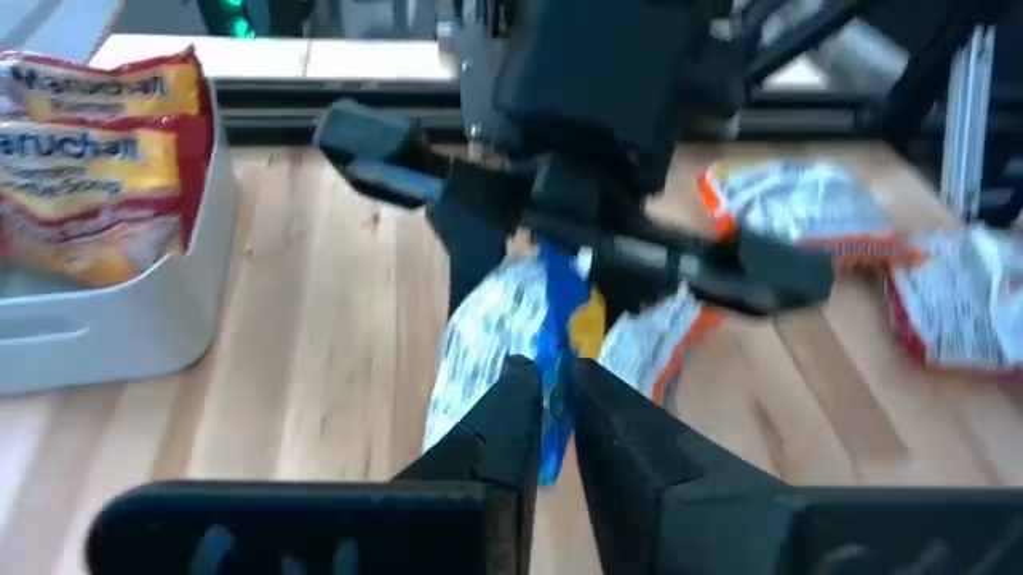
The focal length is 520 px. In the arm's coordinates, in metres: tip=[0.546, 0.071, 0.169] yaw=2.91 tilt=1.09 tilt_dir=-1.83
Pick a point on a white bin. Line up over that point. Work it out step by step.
White bin: pixel (122, 333)
Where the gripper would land: below the picture
Error right in the picture ≈ -0.197 m
Error up in the picture ≈ 0.093 m
Picture right, in the arm's axes = (cos(yaw), sin(yaw)) = (cos(2.91), sin(2.91)) = (-0.973, 0.230)
Picture up, in the arm's axes = (-sin(yaw), cos(yaw)) = (-0.230, -0.973)
Move = error right × picture right + error up × picture up = -0.197 × (-0.973, 0.230) + 0.093 × (-0.230, -0.973) = (0.170, -0.136) m
New position = tip + move = (0.546, 0.071) + (0.170, -0.136) = (0.716, -0.065) m
Length of the move = √(0.170² + (-0.136)²) = 0.218 m
Lined up already (within 0.02 m)? 0.218 ≥ 0.02, so no
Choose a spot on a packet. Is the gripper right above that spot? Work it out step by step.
Packet: pixel (801, 202)
Where the gripper would land: below the picture
Error right in the picture ≈ 0.204 m
Error up in the picture ≈ 0.241 m
Picture right, in the arm's axes = (cos(yaw), sin(yaw)) = (cos(2.91), sin(2.91)) = (-0.973, 0.230)
Picture up, in the arm's axes = (-sin(yaw), cos(yaw)) = (-0.230, -0.973)
Move = error right × picture right + error up × picture up = 0.204 × (-0.973, 0.230) + 0.241 × (-0.230, -0.973) = (-0.254, -0.188) m
New position = tip + move = (0.546, 0.071) + (-0.254, -0.188) = (0.292, -0.117) m
Length of the move = √((-0.254)² + (-0.188)²) = 0.316 m
Lined up (within 0.02 m)? 0.316 ≥ 0.02, so no
